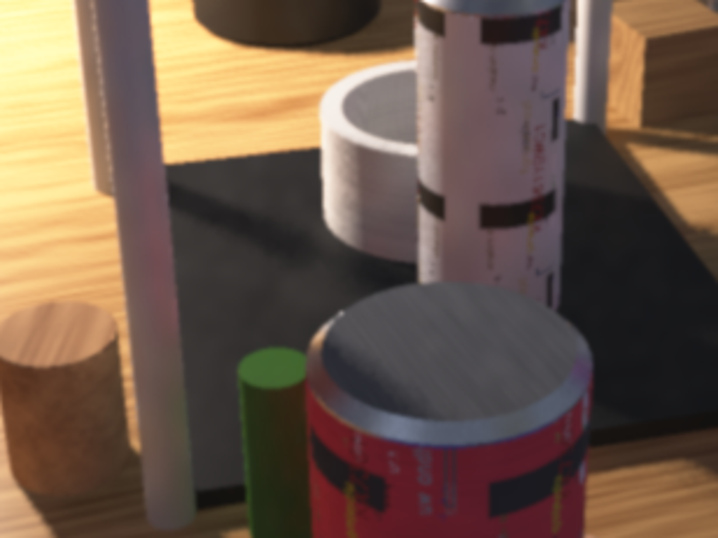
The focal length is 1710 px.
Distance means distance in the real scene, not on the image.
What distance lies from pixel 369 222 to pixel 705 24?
0.215 metres

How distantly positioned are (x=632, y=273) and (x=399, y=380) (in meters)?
0.262

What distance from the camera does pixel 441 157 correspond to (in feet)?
1.954

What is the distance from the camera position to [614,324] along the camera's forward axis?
63.6 cm

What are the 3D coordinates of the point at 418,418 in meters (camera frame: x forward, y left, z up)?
(0.413, -0.014, -0.036)

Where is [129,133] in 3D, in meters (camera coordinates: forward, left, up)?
(0.482, 0.064, 0.038)

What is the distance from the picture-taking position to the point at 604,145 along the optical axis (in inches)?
30.20

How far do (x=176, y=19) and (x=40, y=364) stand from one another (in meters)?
0.417

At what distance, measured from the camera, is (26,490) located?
0.574 meters

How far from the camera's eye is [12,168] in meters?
0.778

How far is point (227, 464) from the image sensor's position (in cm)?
56.9

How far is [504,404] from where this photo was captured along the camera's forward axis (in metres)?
0.417

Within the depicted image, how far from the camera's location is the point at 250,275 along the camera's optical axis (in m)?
0.675
